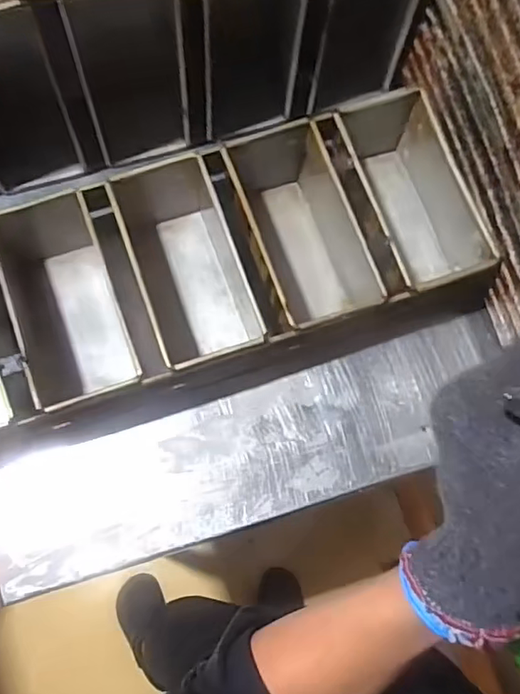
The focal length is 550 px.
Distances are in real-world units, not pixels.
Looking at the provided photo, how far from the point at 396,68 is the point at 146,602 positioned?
116.5 centimetres

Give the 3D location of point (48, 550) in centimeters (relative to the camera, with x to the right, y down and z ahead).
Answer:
(-22.2, 21.3, 54.2)

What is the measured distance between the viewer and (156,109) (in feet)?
2.434

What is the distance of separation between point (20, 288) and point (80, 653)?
3.548 feet

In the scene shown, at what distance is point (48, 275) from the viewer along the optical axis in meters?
0.646

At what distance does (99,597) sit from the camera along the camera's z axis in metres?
1.310

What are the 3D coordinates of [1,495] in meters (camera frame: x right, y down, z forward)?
(-0.276, 0.160, 0.558)

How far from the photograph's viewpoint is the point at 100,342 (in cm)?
62.7

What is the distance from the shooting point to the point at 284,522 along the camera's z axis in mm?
1378

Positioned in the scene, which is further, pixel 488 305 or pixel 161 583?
pixel 161 583

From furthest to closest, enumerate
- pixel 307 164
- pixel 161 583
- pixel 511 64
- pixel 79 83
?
pixel 161 583 → pixel 307 164 → pixel 79 83 → pixel 511 64

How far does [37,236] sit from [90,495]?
292mm

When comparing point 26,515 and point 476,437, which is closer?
point 476,437

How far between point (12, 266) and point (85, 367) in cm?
13.1

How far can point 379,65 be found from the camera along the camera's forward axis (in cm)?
76.6

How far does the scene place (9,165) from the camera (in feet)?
2.068

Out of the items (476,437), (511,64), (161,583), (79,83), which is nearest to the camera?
(476,437)

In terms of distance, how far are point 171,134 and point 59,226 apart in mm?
204

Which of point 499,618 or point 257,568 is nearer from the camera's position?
point 499,618

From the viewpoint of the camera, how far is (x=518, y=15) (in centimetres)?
52.2

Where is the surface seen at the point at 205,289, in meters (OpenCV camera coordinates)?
(-0.063, -0.058, 0.648)

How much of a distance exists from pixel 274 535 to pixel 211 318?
905 mm

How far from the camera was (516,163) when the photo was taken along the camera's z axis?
1.808ft
